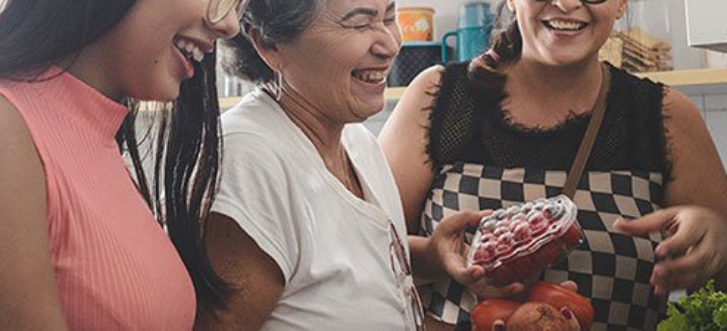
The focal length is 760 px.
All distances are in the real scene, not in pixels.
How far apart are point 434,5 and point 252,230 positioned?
1.18 meters

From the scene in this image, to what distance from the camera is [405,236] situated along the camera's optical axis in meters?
0.97

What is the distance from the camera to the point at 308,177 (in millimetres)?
812

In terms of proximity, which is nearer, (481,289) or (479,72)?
(481,289)

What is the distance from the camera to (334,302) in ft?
2.56

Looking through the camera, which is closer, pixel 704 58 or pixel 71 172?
pixel 71 172

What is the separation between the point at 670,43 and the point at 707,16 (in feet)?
1.59

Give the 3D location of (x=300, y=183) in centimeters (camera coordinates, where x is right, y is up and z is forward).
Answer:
(-7, -2, 80)

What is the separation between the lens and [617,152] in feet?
3.47

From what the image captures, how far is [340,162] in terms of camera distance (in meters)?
0.94

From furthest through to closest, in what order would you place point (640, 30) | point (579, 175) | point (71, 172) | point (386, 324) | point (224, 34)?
point (640, 30) > point (579, 175) > point (386, 324) > point (224, 34) > point (71, 172)

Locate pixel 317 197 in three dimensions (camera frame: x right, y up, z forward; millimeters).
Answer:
(-50, -35, 811)

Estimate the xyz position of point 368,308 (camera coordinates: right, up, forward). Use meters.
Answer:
(0.00, -0.15, 0.80)

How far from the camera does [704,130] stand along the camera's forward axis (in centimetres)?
108

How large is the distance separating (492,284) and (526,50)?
388 mm

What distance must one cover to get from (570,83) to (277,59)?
1.44 ft

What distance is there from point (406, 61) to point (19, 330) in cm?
120

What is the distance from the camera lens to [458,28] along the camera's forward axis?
1.65 meters

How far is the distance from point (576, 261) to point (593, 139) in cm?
17

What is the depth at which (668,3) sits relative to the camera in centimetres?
156

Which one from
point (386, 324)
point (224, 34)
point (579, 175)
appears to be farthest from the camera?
point (579, 175)

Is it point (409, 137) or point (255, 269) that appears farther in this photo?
point (409, 137)

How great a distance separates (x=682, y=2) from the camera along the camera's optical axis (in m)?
1.56
